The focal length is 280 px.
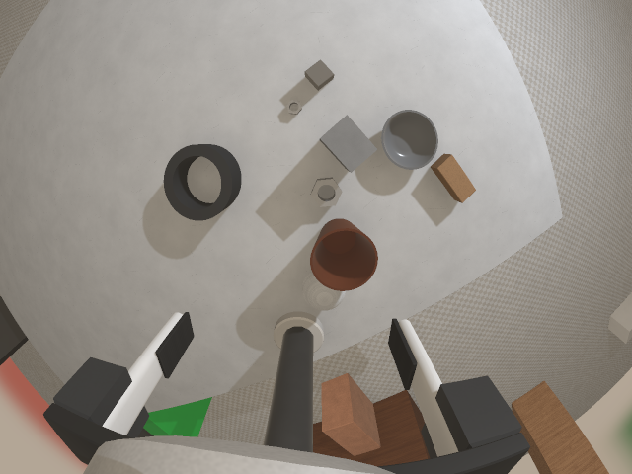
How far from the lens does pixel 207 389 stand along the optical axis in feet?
1.783

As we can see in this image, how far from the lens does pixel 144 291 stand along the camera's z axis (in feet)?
1.516

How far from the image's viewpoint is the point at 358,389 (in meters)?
1.462

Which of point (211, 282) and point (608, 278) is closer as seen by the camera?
point (211, 282)

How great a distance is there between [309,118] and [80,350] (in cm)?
83.2

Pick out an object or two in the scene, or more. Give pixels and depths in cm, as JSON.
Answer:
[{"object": "ball", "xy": [320, 294], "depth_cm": 38.3}, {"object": "cup", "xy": [343, 256], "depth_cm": 42.0}, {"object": "bowl", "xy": [410, 139], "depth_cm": 37.3}, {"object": "block", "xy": [348, 143], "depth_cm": 31.5}, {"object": "nut", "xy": [330, 199], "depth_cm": 39.2}]

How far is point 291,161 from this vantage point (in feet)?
1.276

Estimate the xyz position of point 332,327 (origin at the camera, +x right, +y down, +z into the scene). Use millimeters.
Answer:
(29, 162, 478)

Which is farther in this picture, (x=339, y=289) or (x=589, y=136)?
(x=589, y=136)

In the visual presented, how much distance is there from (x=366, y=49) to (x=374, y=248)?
0.286 metres

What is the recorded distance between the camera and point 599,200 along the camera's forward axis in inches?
43.71

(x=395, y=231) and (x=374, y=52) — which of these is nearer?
(x=374, y=52)

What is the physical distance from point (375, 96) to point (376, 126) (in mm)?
46

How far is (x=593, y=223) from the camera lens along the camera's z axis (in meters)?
1.159

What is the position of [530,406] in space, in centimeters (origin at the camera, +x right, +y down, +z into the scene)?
(178.3, 140.6, 149.9)

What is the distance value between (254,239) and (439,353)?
4.786 feet

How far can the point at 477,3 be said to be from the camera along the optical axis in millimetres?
292

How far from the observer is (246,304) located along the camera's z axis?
465mm
